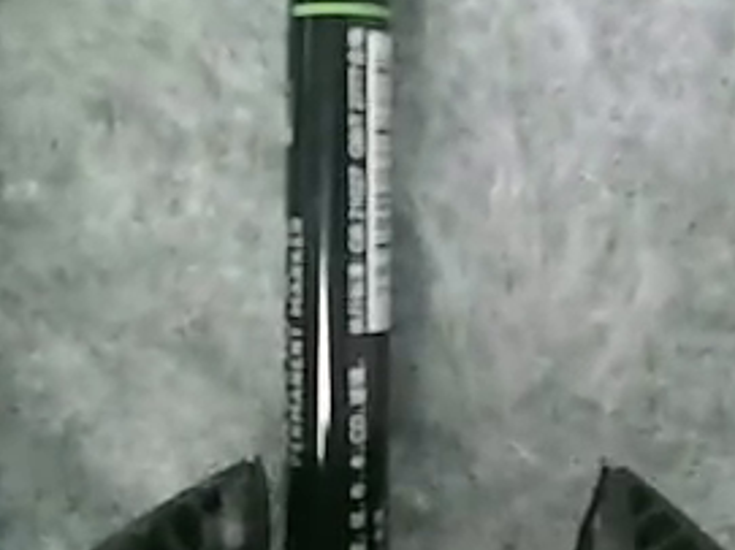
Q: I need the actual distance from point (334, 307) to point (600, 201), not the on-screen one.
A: The direct distance between point (334, 307) and point (600, 201) works out to 0.032m.
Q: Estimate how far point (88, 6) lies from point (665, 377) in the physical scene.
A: The 3D distance between point (665, 377) and point (88, 6) comes to 0.073m.
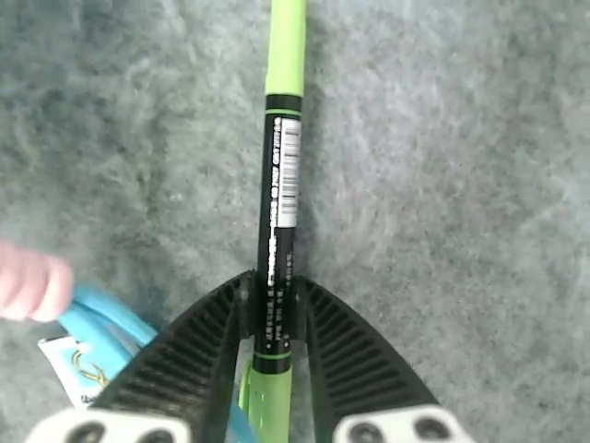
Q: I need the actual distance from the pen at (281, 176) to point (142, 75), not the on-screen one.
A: The direct distance between the pen at (281, 176) and point (142, 75) works out to 0.055m.
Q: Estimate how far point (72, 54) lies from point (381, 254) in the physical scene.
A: The 3D distance between point (381, 254) and point (72, 54) comes to 0.113m.
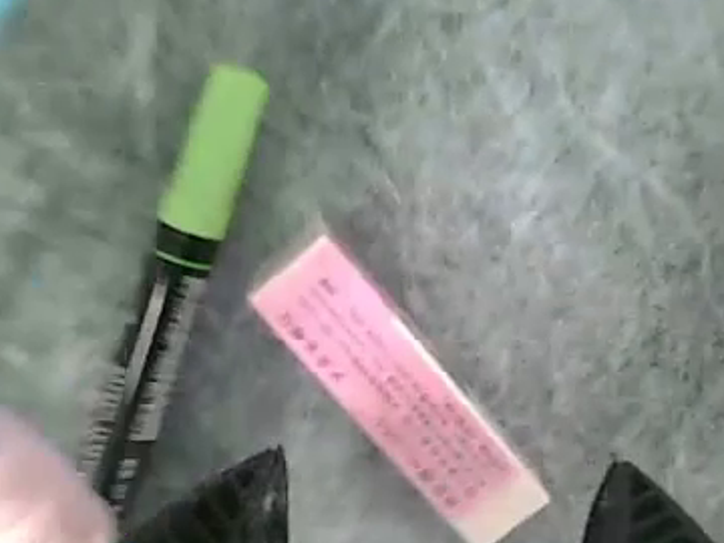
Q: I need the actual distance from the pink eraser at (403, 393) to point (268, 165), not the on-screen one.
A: The direct distance between the pink eraser at (403, 393) and point (268, 165) works out to 0.046m.
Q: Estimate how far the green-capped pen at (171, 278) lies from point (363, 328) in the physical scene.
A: The 3D distance between point (363, 328) and the green-capped pen at (171, 278) comes to 0.033m.
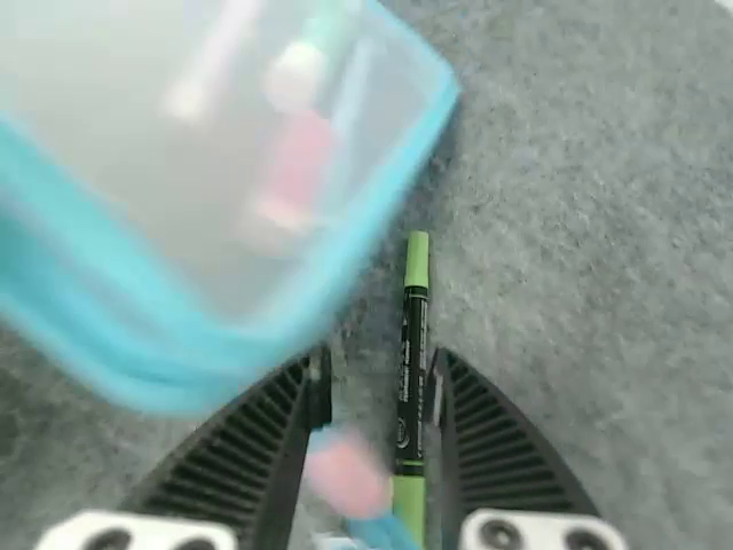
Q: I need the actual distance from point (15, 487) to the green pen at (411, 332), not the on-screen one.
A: The direct distance between point (15, 487) and the green pen at (411, 332) works out to 0.155m.
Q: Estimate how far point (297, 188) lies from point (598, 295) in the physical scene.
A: The 3D distance between point (598, 295) and point (297, 188) comes to 0.150m.
